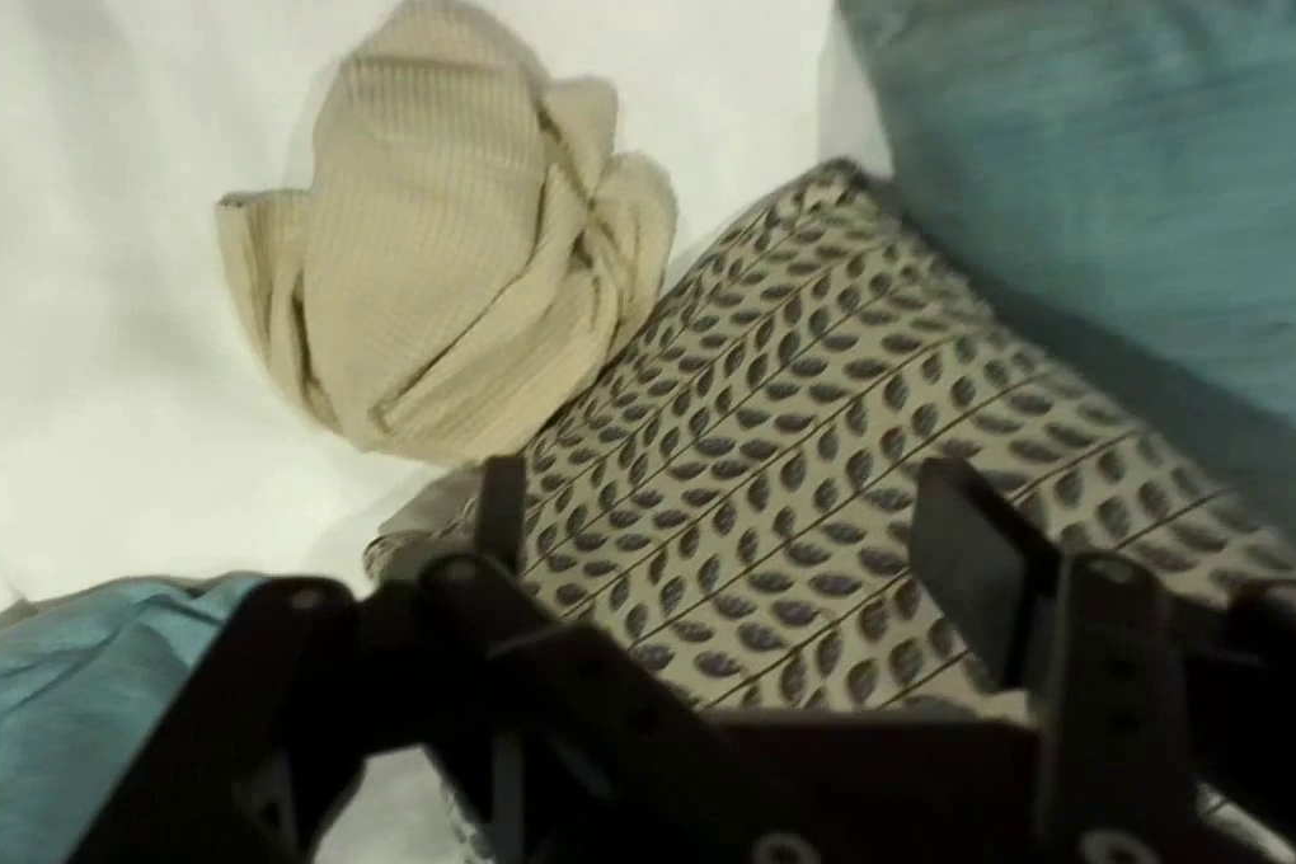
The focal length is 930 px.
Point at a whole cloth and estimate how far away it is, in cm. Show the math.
Pixel: (433, 256)
Edge pixels: (303, 410), (589, 79)
Size in pixels = √((589 − 303)² + (410 − 79)²) = 437 px
Real size ≈ 29.2 cm
Depth = focal length × real size ÷ size in pixels = 930 × 29.2 ÷ 437 = 62.1 cm
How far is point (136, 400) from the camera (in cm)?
66.9
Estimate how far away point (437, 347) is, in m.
0.596
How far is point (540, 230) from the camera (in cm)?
58.1
